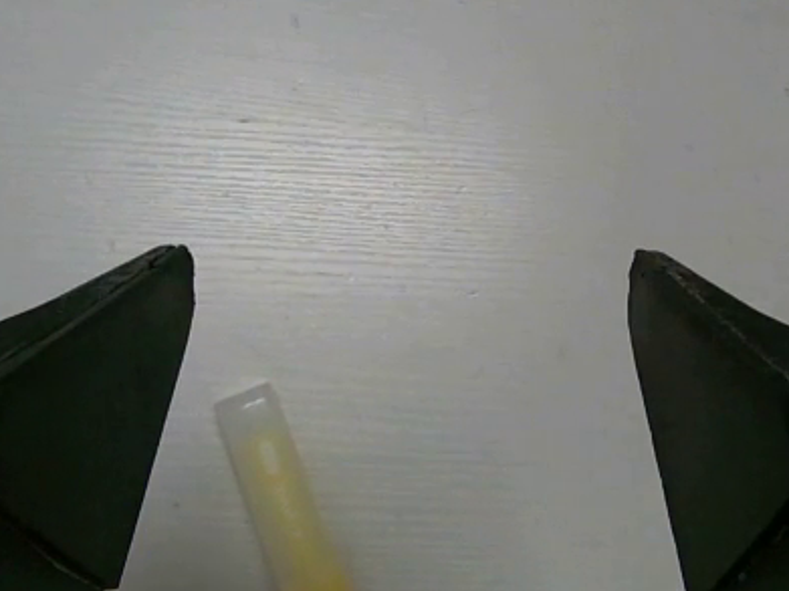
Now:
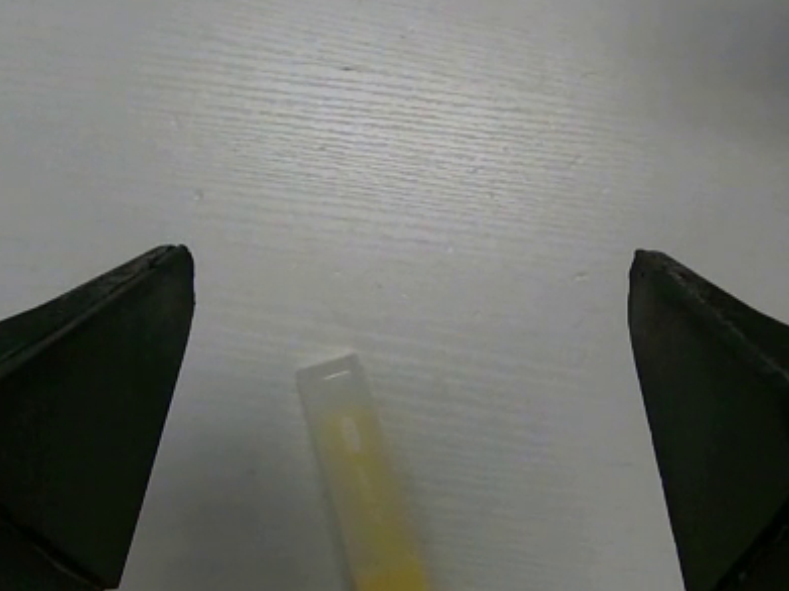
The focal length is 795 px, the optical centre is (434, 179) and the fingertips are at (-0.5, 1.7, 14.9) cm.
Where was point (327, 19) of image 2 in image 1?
[224, 76]
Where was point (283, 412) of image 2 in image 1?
[203, 444]
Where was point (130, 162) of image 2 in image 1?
[41, 219]
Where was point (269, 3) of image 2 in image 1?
[168, 65]
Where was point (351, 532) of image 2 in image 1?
[275, 550]
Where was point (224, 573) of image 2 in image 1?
out of view
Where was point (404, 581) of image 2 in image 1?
out of view
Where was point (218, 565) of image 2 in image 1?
out of view
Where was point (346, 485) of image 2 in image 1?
[267, 505]
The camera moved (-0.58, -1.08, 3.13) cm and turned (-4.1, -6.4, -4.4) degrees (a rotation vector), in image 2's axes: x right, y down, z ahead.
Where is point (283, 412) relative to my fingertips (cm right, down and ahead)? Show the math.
Match in image 1: (203, 444)
Lens distortion: small
Without the rotation = (203, 444) rotated by (4.1, 6.4, 4.4) degrees = (284, 362)
Parallax in y = 362 - 412 = -50 px
Pixels from centre = 362 - 179 = 183 px
Depth = (focal length × move down - pixels from centre × move ahead) / parallax = (795 × (-1.08) - 183 × 3.13) / (-50) = (-858.6 - 572.79) / (-50) = -1431.39 / (-50) = 28.6 cm
Right of the camera = (x - centre x) × depth / focal length = (283 - 434) × 28.6 / 795 = -5.4 cm
Down from the camera = (y - centre y) × depth / focal length = (412 - 179) × 28.6 / 795 = 8.4 cm
From the fingertips = (right, down, depth) - fingertips = (-5.4, 8.4, 28.6) - (-0.5, 1.7, 14.9) = (-4.9, 6.7, 13.7) cm
Between the fingers? no
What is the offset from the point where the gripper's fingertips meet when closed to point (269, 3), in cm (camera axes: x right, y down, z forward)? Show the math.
Match in image 1: (168, 65)
Lens distortion: small
Without the rotation = (168, 65) rotated by (4.1, 6.4, 4.4) degrees = (272, -6)
Parallax in y = -6 - 3 = -9 px, too small to triangulate
Estimated depth ≈ 31.2 cm
Right of the camera = (x - centre x) × depth / focal length = (269 - 434) × 31.2 / 795 = -6.5 cm
Down from the camera = (y - centre y) × depth / focal length = (3 - 179) × 31.2 / 795 = -6.9 cm
From the fingertips = (right, down, depth) - fingertips = (-6.5, -6.9, 31.2) - (-0.5, 1.7, 14.9) = (-6.0, -8.6, 16.3) cm
Between the fingers? no
